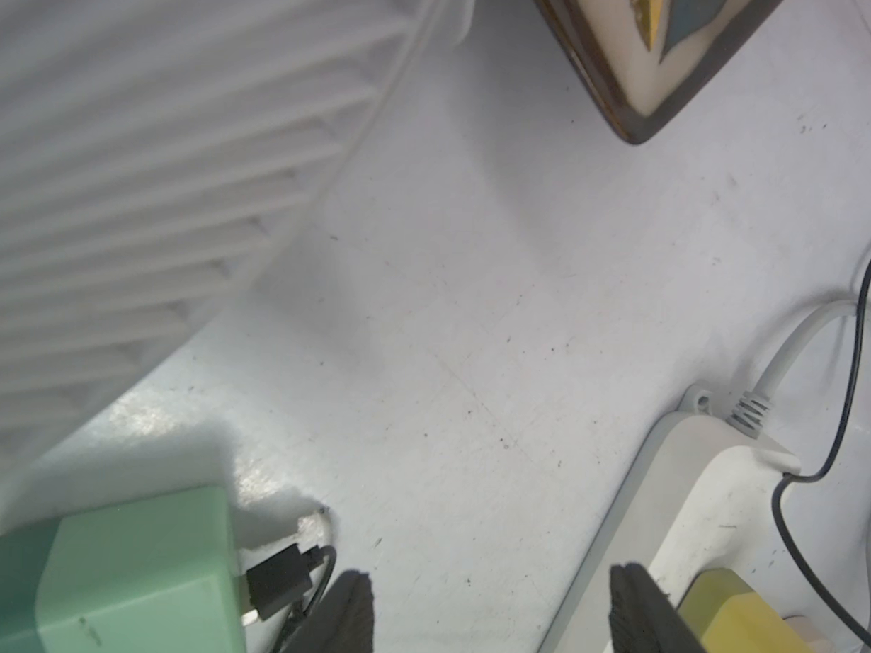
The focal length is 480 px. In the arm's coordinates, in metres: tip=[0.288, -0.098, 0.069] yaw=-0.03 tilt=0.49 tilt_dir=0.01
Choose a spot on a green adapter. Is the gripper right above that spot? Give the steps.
Green adapter: pixel (93, 625)
Where the gripper would land: (378, 424)
Offset right in the picture ≈ -0.068 m
Offset up in the picture ≈ -0.007 m
Picture right, in the arm's axes = (cos(yaw), sin(yaw)) = (cos(-0.03), sin(-0.03)) = (1.000, -0.030)
Picture up, in the arm's axes = (-sin(yaw), cos(yaw)) = (0.030, 1.000)
Move = offset right × picture right + offset up × picture up = -0.068 × (1.000, -0.030) + (-0.007) × (0.030, 1.000) = (-0.068, -0.005) m
Target = tip + move = (0.288, -0.098) + (-0.068, -0.005) = (0.220, -0.103) m
Length of the move = √((-0.068)² + (-0.005)²) = 0.068 m
Lined up (within 0.02 m)? 0.068 ≥ 0.02, so no
